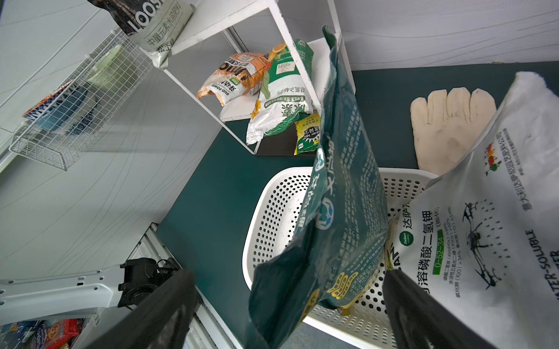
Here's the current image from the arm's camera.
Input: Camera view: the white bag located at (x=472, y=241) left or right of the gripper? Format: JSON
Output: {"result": "right"}
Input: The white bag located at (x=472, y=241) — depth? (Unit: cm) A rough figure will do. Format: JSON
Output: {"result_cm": 19}
